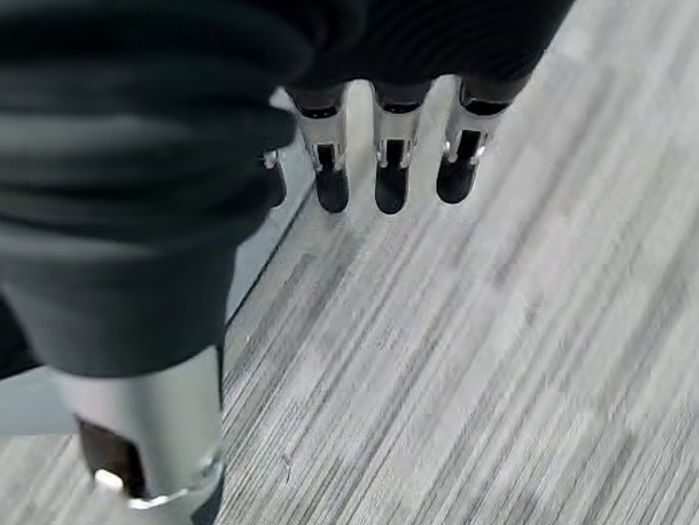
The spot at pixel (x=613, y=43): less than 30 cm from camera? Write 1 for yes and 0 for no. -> 0
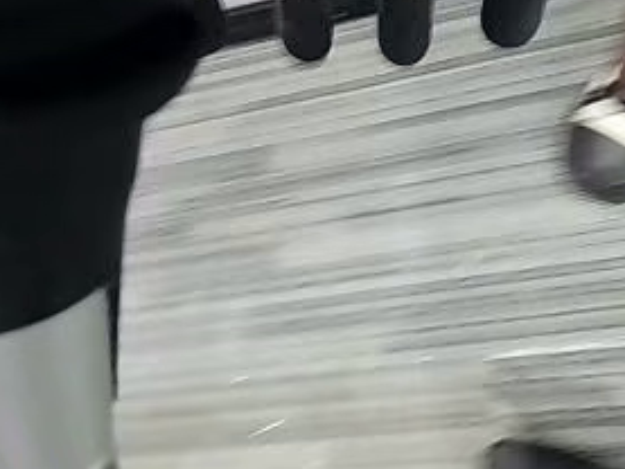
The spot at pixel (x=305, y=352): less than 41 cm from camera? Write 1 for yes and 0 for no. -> 0
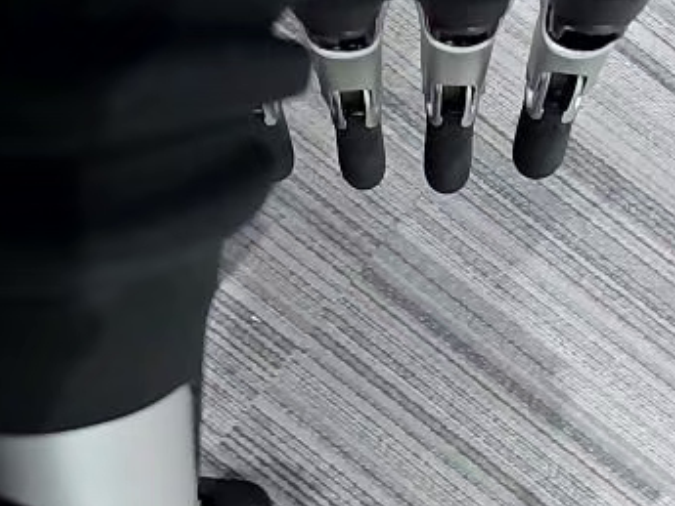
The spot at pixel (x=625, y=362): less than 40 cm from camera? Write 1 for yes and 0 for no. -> 0
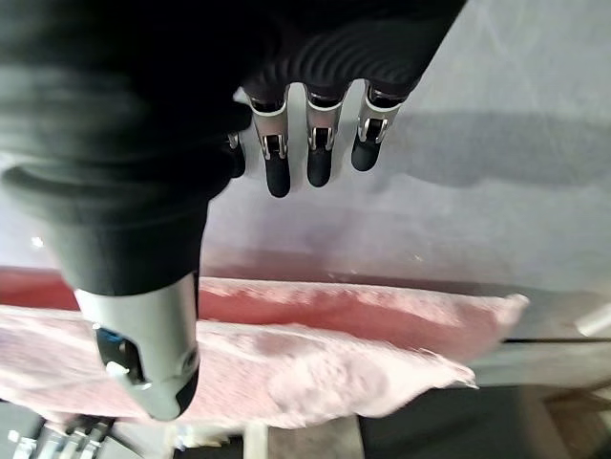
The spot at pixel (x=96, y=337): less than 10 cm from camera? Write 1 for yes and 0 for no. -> 1
